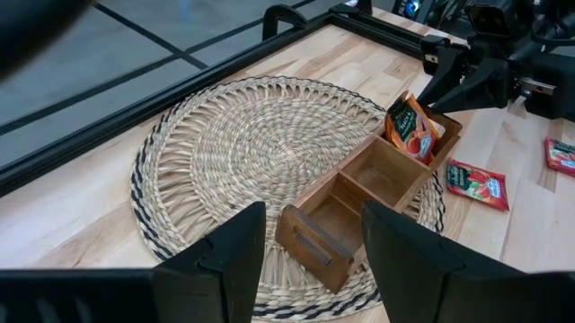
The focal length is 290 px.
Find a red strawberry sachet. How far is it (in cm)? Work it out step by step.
Position in the image: (476, 183)
Edges: (446, 174), (505, 193)
Apparent size = sqrt((505 - 446)**2 + (193 - 174)**2) = 62 px
Real size ~ 7.5 cm
Distance = focal length * real size / apparent size = 290 * 7.5 / 62 = 35.1 cm
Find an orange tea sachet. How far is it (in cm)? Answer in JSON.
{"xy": [411, 134], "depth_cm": 33.9}
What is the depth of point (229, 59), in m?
0.486
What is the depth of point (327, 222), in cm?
30.7
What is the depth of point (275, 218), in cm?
31.1
